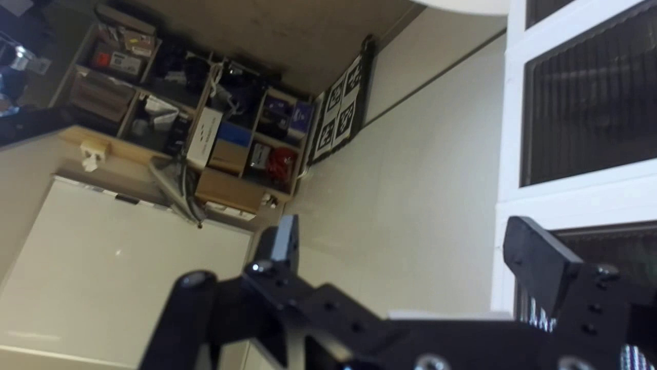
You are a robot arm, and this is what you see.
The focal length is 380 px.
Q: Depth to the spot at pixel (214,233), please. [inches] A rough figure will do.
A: 103 inches
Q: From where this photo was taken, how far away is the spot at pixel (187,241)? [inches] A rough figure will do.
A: 101 inches
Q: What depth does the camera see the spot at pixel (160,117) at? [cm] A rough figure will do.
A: 248 centimeters
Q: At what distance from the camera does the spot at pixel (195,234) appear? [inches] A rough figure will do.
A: 102 inches
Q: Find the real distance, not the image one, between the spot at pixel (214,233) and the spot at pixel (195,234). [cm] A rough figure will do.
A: 12 centimeters
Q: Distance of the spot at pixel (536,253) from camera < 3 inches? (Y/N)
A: N
